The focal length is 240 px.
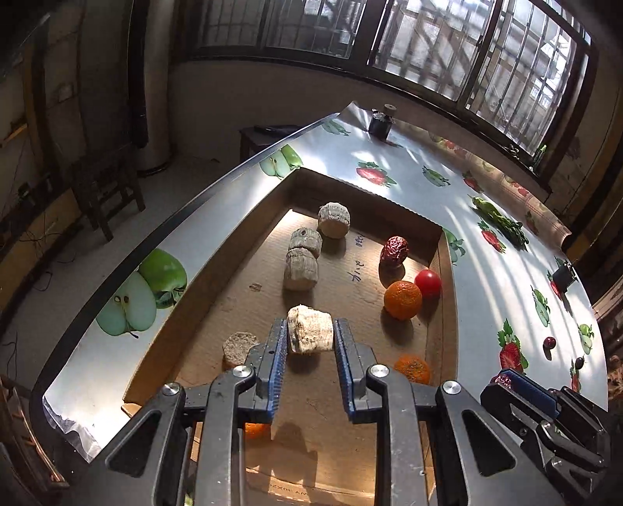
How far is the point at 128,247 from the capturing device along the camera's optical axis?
102.2cm

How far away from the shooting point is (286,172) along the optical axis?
1.065ft

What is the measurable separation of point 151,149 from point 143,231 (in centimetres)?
71.1

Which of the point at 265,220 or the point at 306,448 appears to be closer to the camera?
the point at 306,448

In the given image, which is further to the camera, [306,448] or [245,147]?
[245,147]

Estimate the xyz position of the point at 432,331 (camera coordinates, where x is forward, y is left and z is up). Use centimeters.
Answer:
(20.7, -11.9, -6.8)

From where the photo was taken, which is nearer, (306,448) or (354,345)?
(354,345)

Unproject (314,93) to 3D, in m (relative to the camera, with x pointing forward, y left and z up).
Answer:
(1.098, -0.020, 0.943)

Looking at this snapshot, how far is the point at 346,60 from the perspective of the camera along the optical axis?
3.314ft

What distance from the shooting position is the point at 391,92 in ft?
3.149

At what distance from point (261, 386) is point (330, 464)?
11.7 centimetres

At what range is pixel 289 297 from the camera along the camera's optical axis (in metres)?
0.206

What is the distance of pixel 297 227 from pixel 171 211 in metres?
1.312

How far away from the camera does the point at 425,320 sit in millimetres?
220

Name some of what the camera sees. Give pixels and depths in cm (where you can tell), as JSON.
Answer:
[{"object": "beige ridged chunk", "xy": [310, 331], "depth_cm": 12.1}, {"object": "small dark date", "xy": [549, 343]}, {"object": "red date", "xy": [393, 251], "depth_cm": 23.9}, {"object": "chair", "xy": [104, 187]}, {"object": "dark jar", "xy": [381, 122], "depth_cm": 52.9}, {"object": "cherry tomato", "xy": [427, 283], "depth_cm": 22.4}]

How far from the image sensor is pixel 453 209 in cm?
39.5

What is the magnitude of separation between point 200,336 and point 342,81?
1.345m

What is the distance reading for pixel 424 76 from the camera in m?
0.933
